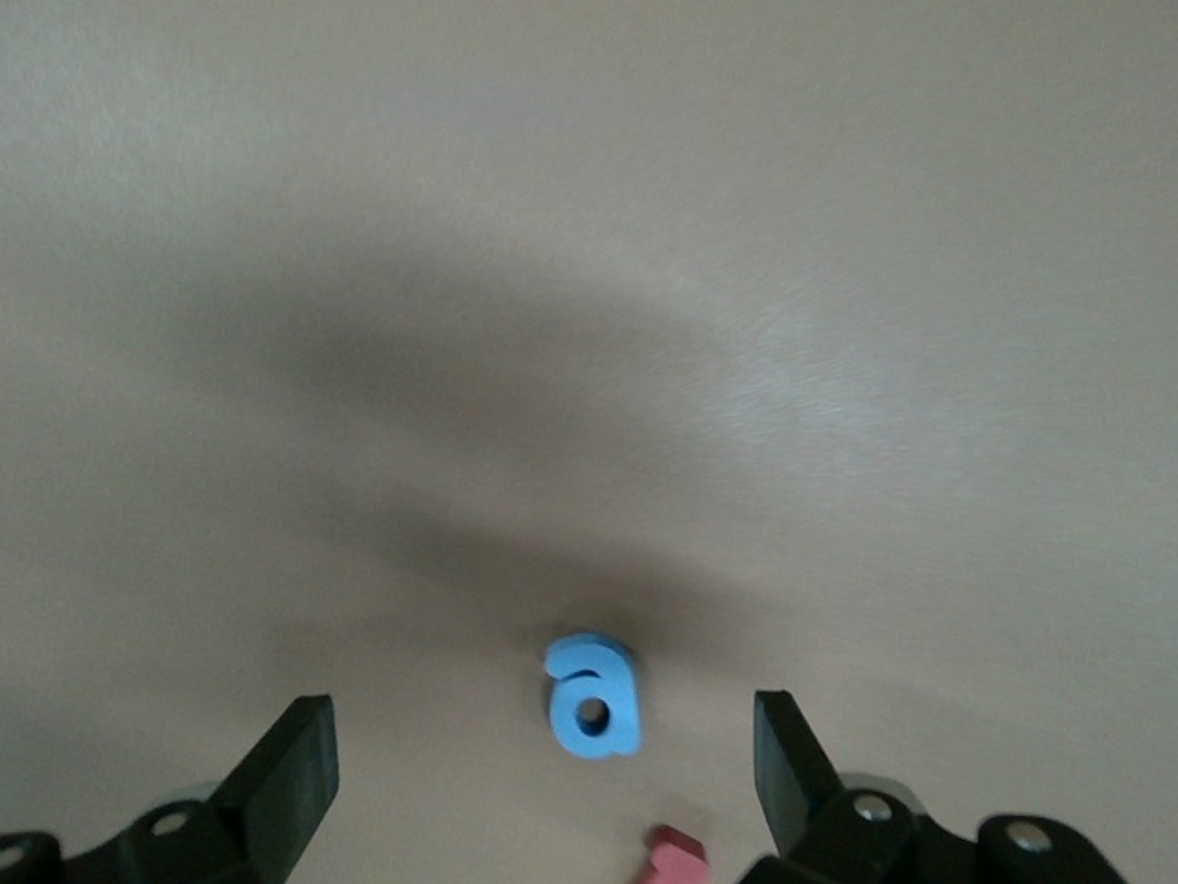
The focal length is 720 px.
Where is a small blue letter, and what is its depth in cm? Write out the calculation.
Pixel: (591, 667)
Edge pixels: (586, 633), (598, 758)
Apparent size = √((598 − 586)² + (758 − 633)²) = 126 px
Physical size ≈ 3.5 cm
Distance from the camera = focal length × physical size ÷ apparent size = 720 × 3.5 ÷ 126 = 20.0 cm
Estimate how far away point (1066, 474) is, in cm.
19.2
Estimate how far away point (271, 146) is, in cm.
18.4
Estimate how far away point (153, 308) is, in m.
0.19
